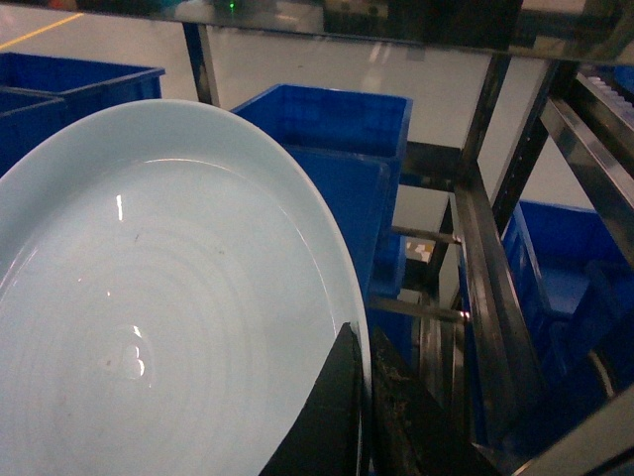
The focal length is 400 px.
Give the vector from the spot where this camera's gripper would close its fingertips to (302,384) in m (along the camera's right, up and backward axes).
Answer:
(-0.015, -0.014, -0.006)

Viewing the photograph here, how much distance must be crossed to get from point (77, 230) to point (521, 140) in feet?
3.03

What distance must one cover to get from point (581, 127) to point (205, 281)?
0.73 m

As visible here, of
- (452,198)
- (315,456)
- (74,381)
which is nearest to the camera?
(315,456)

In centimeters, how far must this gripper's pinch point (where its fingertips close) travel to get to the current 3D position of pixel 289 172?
4.7

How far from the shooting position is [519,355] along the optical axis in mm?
470

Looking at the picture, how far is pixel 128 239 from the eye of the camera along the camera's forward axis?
140 millimetres

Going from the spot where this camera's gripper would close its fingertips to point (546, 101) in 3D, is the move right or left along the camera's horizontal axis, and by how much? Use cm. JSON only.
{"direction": "right", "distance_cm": 44.0}

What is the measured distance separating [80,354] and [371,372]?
0.351 feet

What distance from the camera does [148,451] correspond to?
4.55 inches

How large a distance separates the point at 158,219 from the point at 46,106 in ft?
2.46

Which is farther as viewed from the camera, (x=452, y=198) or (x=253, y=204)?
(x=452, y=198)

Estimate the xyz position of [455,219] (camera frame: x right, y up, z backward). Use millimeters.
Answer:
(282, 61, -859)

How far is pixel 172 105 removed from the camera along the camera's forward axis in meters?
0.13

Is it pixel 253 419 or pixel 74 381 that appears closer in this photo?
pixel 253 419

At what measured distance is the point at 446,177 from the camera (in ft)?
3.19

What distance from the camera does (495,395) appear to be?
0.45 meters

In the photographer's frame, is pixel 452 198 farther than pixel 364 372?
Yes

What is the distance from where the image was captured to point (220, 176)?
130 mm

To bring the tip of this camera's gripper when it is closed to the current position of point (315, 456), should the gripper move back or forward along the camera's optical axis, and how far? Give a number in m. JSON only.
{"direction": "back", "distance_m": 0.040}

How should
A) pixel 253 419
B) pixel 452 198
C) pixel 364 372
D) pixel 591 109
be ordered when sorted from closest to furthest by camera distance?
pixel 364 372 < pixel 253 419 < pixel 591 109 < pixel 452 198

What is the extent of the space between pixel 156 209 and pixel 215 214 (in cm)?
2.5

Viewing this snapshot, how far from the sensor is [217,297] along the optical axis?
0.403 ft

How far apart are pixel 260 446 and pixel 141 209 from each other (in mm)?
89

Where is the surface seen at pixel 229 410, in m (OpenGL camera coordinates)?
(-0.027, -0.046, -0.112)

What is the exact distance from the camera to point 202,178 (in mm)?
133

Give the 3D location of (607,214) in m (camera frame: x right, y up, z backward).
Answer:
(0.348, 0.041, -0.485)
